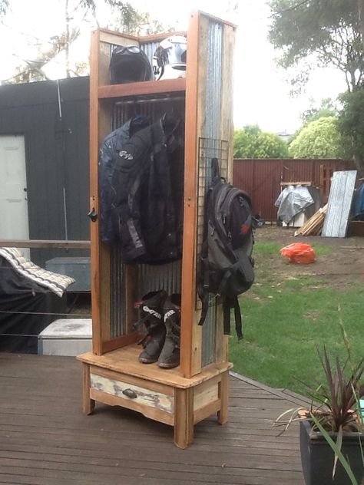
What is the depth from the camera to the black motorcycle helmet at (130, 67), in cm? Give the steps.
Edges: (109, 65), (151, 65)
Real size parallel to the image plane: about 22.3 cm
Size in pixels = 151 - 109 = 42 px
Focal length: about 530 px
Distance from the camera = focal length * real size / size in pixels = 530 * 22.3 / 42 = 281.4 cm
